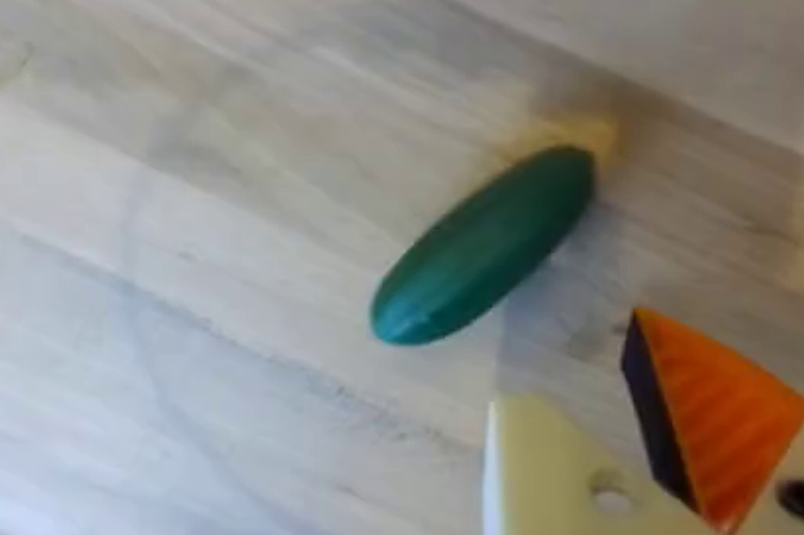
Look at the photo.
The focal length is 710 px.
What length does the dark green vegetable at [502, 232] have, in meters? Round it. approx. 0.09 meters
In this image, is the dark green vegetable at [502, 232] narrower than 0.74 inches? no
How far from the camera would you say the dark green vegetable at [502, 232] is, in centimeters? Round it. approx. 23 centimeters
